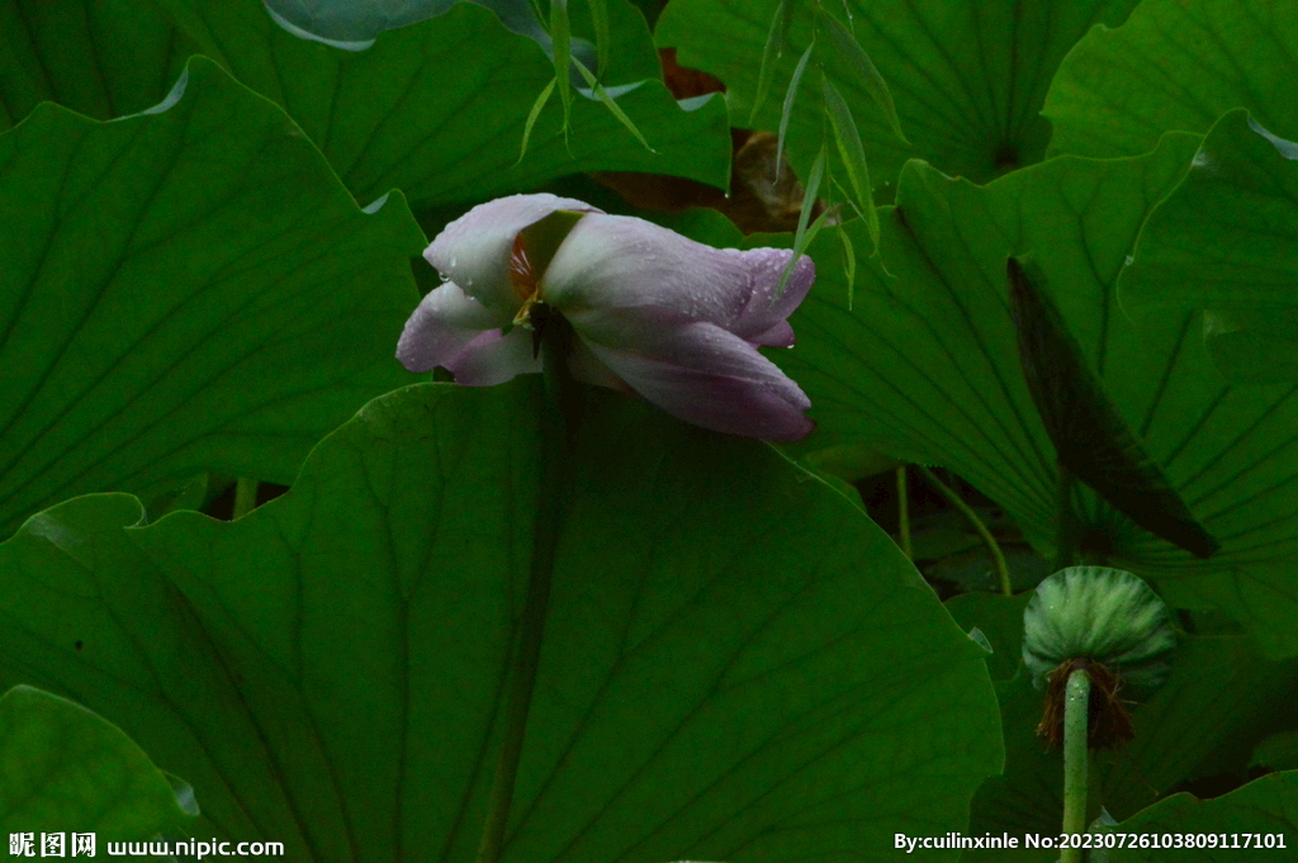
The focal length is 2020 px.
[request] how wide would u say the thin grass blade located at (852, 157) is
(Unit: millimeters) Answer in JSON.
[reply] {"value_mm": 9}
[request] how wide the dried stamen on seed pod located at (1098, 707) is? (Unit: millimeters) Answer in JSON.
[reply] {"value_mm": 46}
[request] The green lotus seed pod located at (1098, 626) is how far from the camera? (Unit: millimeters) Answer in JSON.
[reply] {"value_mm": 974}
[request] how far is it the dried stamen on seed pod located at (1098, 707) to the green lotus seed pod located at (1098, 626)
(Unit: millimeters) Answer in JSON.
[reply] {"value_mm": 40}
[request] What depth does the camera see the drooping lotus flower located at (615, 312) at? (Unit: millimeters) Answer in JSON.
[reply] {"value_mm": 791}
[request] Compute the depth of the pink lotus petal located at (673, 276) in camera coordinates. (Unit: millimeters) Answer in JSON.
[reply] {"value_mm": 795}
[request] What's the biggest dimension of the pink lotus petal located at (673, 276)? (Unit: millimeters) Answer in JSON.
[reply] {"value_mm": 100}
